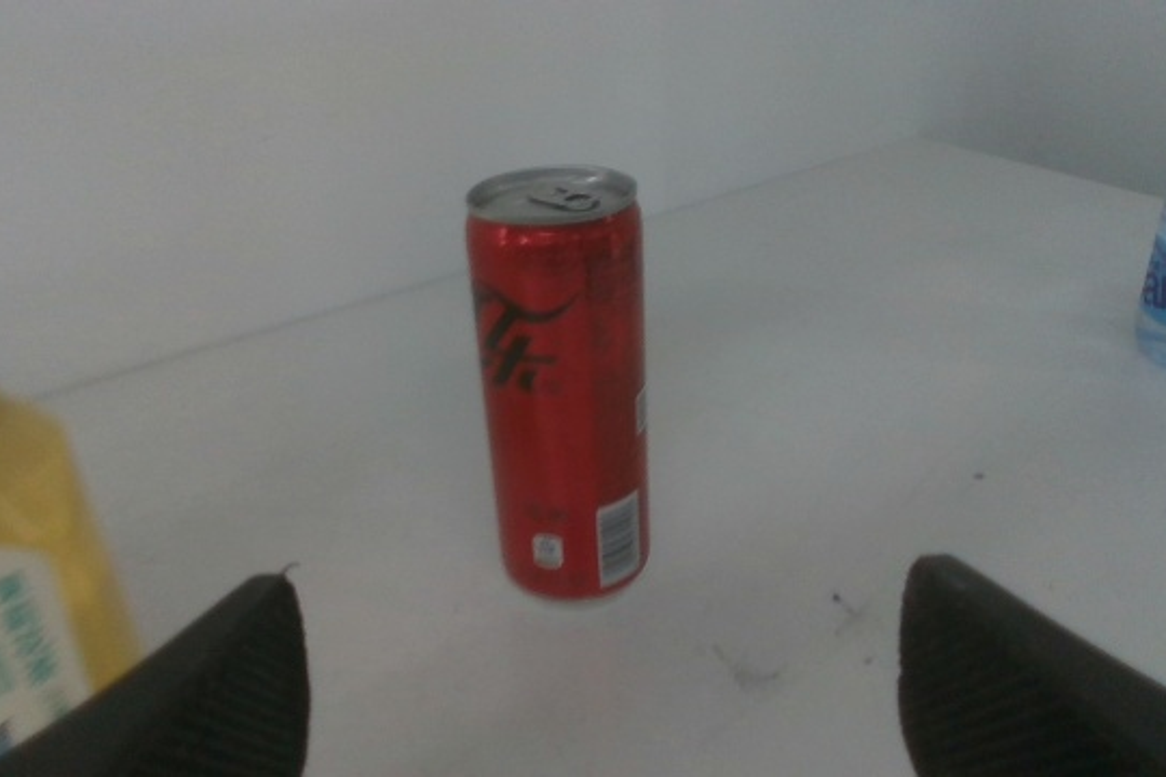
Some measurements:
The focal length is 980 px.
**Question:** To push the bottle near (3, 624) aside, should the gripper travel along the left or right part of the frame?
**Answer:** left

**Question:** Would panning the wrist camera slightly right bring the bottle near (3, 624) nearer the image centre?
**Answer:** no

